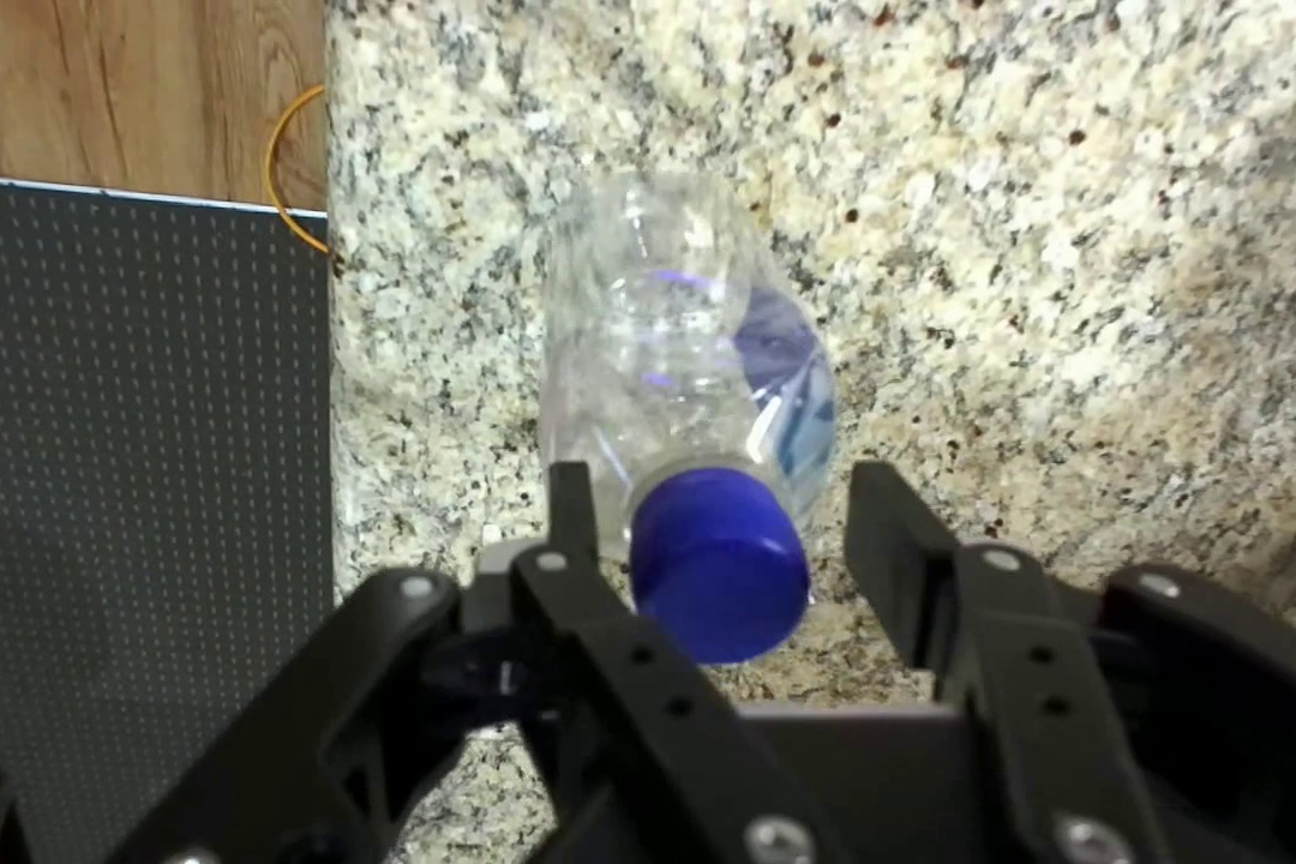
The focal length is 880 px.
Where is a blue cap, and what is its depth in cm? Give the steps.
Location: (718, 563)
Edge pixels: (678, 474), (752, 658)
Size in pixels = sqrt((752 - 678)^2 + (658 - 474)^2) = 198 px
Physical size ≈ 3.3 cm
Distance from the camera = focal length * physical size / size in pixels = 880 * 3.3 / 198 = 14.7 cm
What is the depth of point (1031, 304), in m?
0.320
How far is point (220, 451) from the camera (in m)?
1.329
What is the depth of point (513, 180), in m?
0.295
